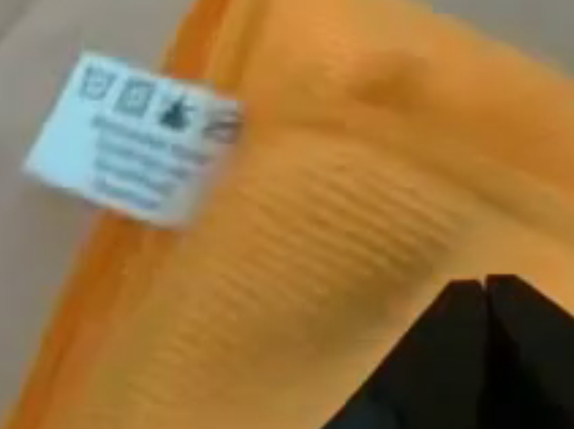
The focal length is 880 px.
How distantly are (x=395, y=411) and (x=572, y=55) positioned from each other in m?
0.138

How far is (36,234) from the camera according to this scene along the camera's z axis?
0.491 ft

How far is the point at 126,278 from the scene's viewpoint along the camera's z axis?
0.142 metres

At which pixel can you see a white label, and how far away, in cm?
(131, 142), 14.1 cm

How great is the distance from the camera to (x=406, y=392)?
0.240ft

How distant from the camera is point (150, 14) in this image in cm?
15.7

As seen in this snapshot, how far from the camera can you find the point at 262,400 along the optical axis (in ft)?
0.444

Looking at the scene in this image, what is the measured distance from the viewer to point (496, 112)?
0.490ft

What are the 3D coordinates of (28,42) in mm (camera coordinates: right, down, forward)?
(-42, -29, 150)

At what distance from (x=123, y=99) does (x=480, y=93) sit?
59 mm

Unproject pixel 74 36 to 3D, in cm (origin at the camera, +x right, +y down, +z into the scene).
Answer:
(-3.5, -3.0, 15.3)

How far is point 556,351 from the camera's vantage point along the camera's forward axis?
0.080 m

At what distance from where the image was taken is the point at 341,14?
143mm

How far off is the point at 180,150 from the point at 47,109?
0.027 metres

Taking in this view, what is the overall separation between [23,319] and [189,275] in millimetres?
33
